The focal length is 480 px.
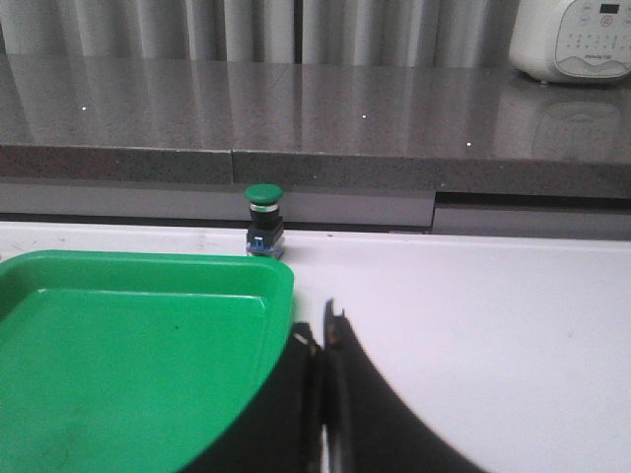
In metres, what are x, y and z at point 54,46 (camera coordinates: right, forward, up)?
(-0.582, 1.106, 0.403)

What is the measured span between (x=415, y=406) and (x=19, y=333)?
311 mm

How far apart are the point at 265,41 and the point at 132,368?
2.936ft

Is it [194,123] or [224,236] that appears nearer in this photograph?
[224,236]

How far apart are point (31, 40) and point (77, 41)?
0.308 ft

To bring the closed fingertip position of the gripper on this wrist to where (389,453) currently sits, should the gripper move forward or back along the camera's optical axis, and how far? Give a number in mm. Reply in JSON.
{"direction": "back", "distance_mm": 53}

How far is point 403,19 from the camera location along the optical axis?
1.049 meters

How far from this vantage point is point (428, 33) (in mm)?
1056

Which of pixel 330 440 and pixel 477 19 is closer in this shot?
pixel 330 440

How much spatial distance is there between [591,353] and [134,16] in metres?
1.067

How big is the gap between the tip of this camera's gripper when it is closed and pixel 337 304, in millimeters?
324

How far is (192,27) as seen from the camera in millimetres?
1056

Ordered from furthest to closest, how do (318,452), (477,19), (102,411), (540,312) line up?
(477,19) > (540,312) > (102,411) > (318,452)

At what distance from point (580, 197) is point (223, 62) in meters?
0.721

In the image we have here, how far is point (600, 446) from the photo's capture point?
12.10 inches

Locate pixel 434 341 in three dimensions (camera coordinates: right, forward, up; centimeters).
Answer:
(9.9, 39.5, -9.4)

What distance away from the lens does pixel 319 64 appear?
1094 mm

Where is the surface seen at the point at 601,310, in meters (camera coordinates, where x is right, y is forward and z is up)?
(0.257, 0.436, -0.076)

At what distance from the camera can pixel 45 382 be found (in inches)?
13.56

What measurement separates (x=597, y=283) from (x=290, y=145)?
1.114 ft

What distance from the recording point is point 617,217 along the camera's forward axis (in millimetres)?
544

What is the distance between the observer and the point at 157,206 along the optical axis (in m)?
0.562

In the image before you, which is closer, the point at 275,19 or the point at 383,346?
the point at 383,346

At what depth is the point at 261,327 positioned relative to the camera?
403mm

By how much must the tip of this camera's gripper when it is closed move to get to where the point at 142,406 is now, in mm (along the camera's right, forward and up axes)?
(-117, 211, -90)

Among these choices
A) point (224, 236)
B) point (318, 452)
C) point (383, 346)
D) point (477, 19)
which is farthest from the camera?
point (477, 19)

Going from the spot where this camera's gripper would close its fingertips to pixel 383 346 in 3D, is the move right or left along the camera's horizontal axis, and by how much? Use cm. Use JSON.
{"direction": "right", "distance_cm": 5.3}
